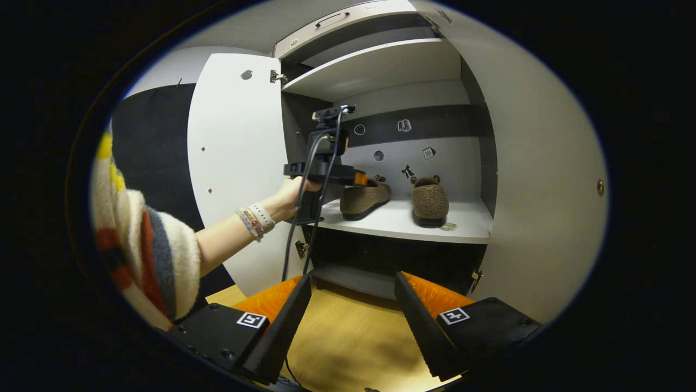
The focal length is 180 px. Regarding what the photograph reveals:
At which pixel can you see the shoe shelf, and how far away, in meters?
(467, 226), 0.274 meters

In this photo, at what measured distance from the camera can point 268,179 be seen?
39.5 cm

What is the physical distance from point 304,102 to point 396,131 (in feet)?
1.082

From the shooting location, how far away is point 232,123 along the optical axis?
0.981ft

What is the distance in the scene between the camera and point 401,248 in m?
0.560

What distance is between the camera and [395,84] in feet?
1.476

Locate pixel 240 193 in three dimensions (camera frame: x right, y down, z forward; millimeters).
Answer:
(-246, -19, 336)

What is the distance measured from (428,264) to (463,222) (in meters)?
0.218

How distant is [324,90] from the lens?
0.476m

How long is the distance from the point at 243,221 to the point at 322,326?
41.3 centimetres

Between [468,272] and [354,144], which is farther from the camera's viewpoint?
[354,144]

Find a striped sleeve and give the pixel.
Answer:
[141,250]

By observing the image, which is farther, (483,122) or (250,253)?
(250,253)

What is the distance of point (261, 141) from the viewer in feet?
1.221

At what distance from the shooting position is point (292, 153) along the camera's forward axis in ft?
1.523

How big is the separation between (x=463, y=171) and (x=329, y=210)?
1.414 feet

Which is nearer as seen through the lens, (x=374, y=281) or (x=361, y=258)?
(x=374, y=281)

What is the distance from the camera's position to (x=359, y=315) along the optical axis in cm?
41.3

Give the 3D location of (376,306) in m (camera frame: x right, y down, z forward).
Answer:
(0.084, 0.373, 0.444)
